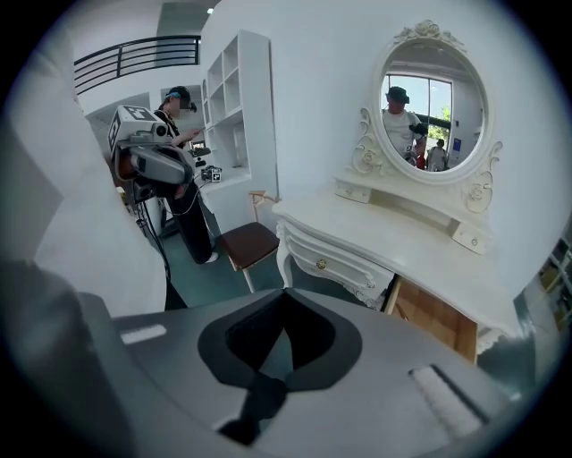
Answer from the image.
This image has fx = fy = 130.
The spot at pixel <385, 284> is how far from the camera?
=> 0.310 m
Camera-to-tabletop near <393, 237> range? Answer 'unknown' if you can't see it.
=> 0.376 m
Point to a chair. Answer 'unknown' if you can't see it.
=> <250, 243>
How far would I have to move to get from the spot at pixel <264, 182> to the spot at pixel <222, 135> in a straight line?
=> 0.880 m
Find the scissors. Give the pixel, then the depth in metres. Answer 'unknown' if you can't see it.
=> unknown
